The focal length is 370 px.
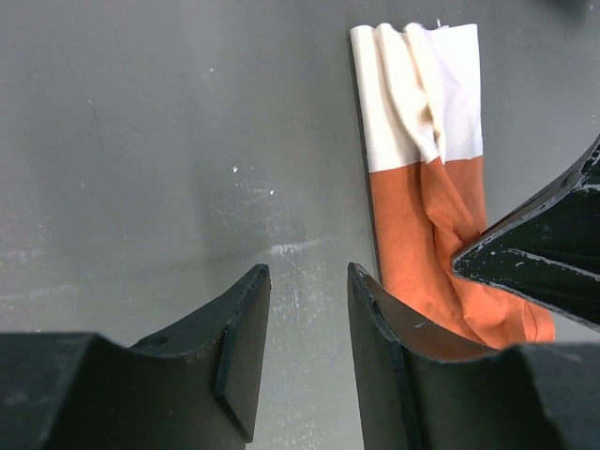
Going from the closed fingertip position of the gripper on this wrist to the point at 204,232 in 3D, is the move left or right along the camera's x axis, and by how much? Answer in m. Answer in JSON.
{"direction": "left", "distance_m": 0.047}

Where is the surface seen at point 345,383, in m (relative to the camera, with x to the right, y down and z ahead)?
(0.024, 0.092, 0.213)

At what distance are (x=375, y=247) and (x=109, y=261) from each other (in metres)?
0.138

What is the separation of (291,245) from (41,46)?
0.431 ft

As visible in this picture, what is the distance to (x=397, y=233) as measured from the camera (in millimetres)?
204

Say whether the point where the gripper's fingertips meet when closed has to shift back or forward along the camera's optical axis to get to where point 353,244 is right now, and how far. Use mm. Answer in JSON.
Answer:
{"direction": "forward", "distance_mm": 57}

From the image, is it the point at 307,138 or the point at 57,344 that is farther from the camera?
the point at 307,138

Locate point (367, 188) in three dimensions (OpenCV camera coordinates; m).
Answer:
(0.036, -0.021, 0.208)

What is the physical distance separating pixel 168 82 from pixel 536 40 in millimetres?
260

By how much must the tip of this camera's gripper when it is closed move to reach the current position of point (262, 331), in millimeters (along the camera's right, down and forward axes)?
(-15, 17, -23)

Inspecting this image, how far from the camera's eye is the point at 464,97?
20.7 cm

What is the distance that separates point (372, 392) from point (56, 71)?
0.158 m

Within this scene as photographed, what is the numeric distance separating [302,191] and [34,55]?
0.402 feet

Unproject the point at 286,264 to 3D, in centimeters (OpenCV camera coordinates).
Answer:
(-0.9, 2.0, 18.9)

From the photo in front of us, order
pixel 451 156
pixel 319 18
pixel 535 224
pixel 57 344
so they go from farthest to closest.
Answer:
pixel 451 156 → pixel 319 18 → pixel 535 224 → pixel 57 344

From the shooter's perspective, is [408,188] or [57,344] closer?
[57,344]

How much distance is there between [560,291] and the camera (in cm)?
16.6

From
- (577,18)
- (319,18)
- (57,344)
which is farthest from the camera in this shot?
(577,18)

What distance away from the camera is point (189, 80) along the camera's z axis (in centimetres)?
16.0

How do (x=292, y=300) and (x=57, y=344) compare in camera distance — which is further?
(x=292, y=300)

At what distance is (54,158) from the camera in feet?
0.463

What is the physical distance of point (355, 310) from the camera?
11.5 centimetres

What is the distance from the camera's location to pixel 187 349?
0.218 ft

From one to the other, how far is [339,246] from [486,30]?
175 mm

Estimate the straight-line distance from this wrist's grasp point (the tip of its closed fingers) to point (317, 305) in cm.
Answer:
5.6

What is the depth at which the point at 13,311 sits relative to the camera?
140 millimetres

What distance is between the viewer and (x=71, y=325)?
0.149 metres
